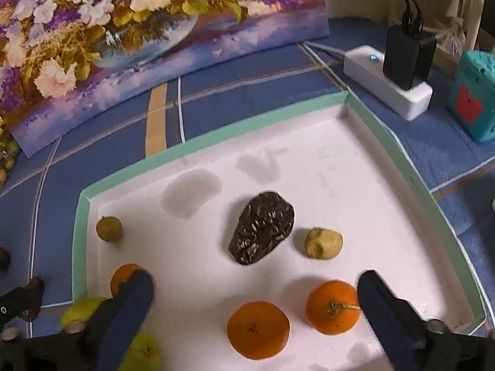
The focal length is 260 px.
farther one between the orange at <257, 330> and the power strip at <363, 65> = power strip
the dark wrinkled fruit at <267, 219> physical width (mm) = 34
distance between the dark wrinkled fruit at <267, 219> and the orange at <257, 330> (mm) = 73
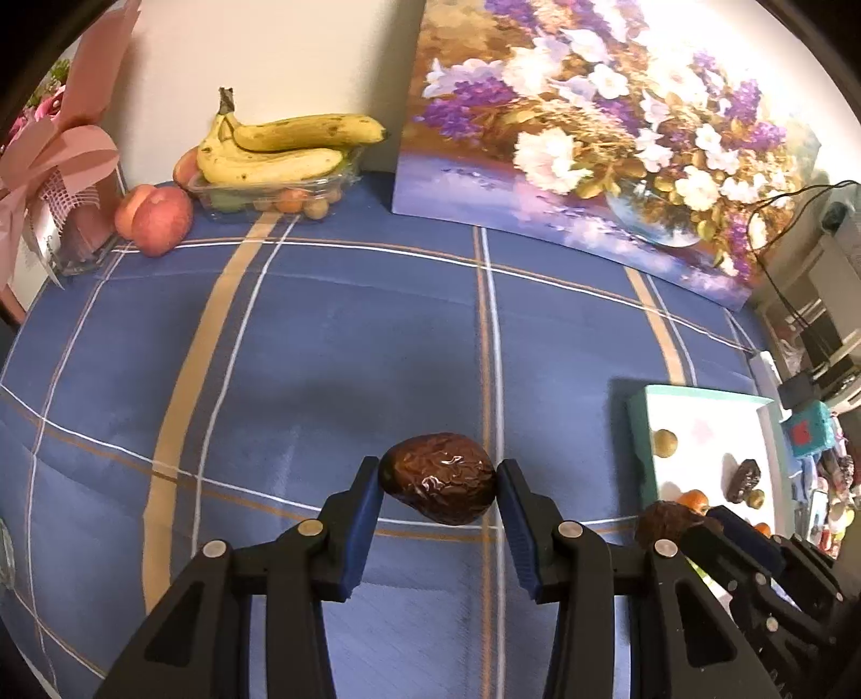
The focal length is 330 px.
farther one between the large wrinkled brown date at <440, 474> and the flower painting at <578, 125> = flower painting
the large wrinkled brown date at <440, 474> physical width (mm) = 40
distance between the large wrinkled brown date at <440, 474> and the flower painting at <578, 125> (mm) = 340
